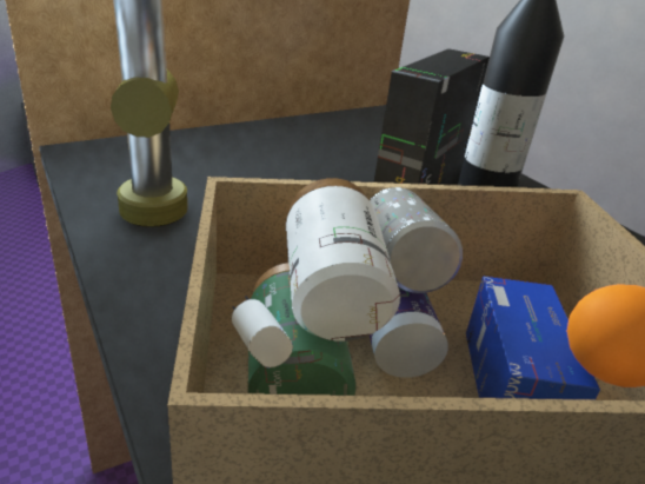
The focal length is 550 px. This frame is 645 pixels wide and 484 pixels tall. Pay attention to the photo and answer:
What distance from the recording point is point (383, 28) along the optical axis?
110.3cm

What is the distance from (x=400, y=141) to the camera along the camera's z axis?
67.0cm

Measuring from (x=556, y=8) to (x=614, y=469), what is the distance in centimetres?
59.8

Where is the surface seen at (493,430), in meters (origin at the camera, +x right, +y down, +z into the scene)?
(0.102, 0.113, 0.345)

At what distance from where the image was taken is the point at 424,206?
20.11 inches

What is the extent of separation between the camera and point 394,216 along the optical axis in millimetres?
494

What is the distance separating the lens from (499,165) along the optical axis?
83.8 cm

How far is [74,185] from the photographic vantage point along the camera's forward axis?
2.506 feet

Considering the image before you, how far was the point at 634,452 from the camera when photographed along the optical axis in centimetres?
36.8

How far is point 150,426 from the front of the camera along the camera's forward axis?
1.429 ft

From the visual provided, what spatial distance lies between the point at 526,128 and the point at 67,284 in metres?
0.850

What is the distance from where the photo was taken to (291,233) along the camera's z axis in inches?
17.44

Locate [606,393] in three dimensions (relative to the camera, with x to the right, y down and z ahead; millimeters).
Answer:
(254, 136, 525)

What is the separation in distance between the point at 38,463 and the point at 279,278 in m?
1.195

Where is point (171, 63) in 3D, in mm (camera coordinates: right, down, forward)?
(-261, -309, 914)
